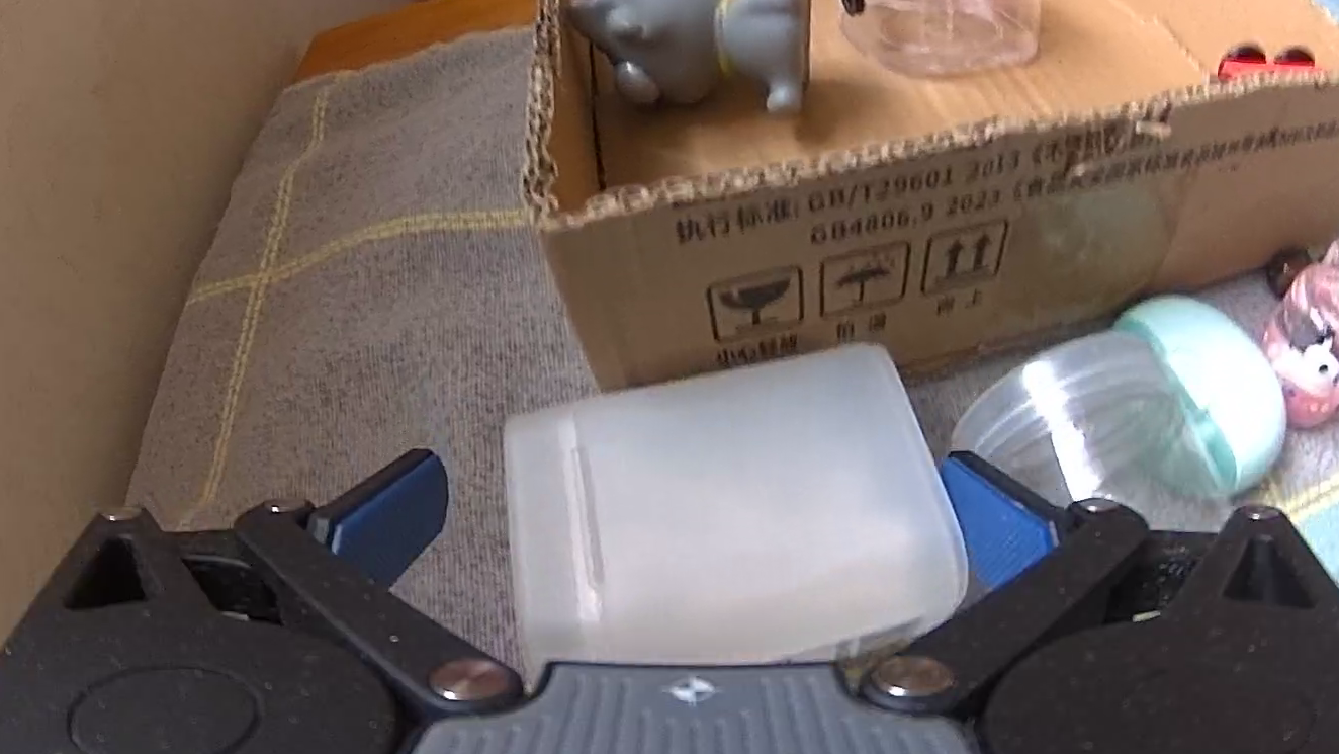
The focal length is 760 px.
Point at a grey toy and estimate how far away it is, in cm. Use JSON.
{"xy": [668, 35], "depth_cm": 22.1}
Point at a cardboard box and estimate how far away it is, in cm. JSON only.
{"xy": [932, 218], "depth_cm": 14.9}
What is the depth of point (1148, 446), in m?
0.128
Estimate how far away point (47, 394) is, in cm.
17.9
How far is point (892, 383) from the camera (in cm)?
14.8
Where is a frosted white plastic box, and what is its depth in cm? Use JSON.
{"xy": [752, 515], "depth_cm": 13.3}
